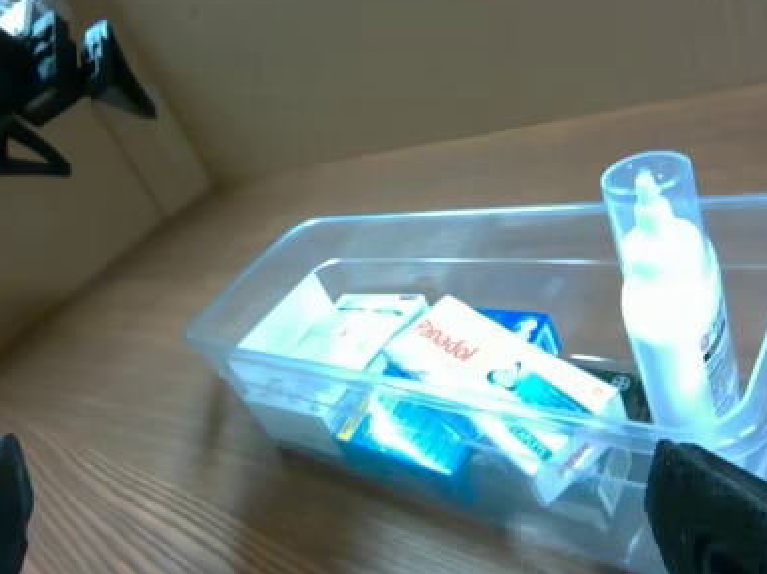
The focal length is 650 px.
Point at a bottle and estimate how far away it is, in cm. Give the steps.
Location: (672, 285)
Edges: (622, 299), (720, 281)
Size in pixels = √((720 − 622)² + (299 − 281)²) = 100 px
Physical size ≈ 3.5 cm
Distance from the camera = focal length × physical size / size in pixels = 650 × 3.5 / 100 = 22.8 cm
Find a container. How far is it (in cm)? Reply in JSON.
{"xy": [513, 257], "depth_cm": 36.4}
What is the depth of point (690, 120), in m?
0.555
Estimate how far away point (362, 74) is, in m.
0.801
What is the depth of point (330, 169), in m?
0.891
